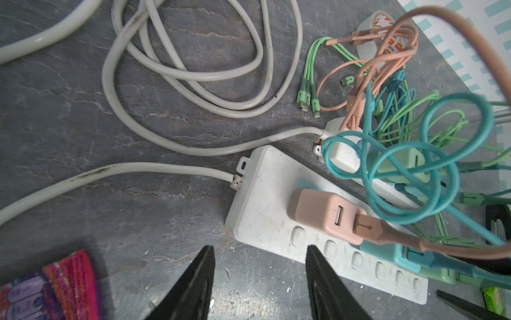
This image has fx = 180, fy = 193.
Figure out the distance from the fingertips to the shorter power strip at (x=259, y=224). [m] 0.04 metres
